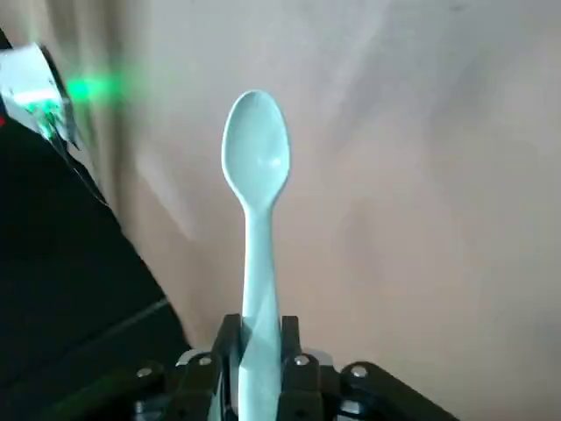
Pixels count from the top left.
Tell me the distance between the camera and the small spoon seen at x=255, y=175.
16.4 cm
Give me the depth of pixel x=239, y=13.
25.9 cm
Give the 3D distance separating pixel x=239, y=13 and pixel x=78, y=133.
70.5 cm
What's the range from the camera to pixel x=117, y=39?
44.7 cm
